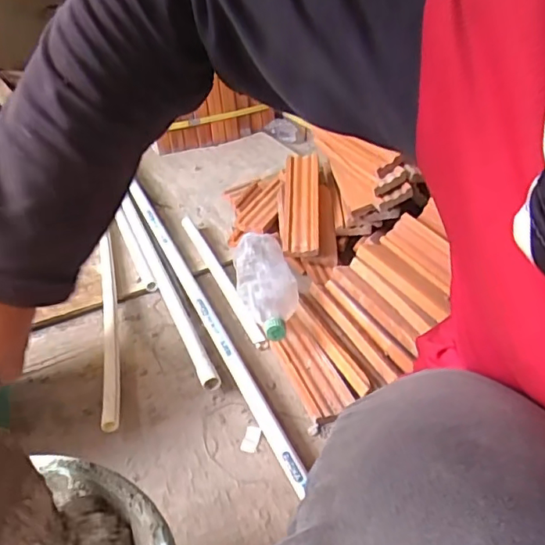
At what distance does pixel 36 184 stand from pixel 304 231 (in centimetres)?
65.7

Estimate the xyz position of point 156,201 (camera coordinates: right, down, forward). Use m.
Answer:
(-0.247, -0.152, 1.158)

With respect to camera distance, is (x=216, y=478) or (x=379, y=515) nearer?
(x=379, y=515)

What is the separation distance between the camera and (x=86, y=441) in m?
0.677

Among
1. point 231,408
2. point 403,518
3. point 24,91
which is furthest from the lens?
point 231,408

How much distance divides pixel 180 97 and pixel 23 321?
0.588 ft

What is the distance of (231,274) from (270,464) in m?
0.390

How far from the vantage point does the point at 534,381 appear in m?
0.254

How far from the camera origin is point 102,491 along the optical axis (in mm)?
450

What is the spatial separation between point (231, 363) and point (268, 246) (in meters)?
0.240

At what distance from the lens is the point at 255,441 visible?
2.265 feet

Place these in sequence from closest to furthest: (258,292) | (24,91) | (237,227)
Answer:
(24,91), (258,292), (237,227)

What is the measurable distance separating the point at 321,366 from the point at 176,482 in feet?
0.829

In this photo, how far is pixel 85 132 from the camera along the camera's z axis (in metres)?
0.326

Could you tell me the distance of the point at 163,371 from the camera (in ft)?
2.546

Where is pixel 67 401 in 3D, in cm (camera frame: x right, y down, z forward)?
(-28.4, 17.9, 75.3)

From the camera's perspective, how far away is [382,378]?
2.372ft

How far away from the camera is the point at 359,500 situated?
0.617 ft

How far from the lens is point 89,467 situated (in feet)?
1.505

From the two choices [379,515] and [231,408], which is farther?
[231,408]

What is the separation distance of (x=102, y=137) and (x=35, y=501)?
287 millimetres

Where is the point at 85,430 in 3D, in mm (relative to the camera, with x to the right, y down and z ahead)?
(-243, 205, 704)

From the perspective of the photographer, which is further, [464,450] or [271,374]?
[271,374]
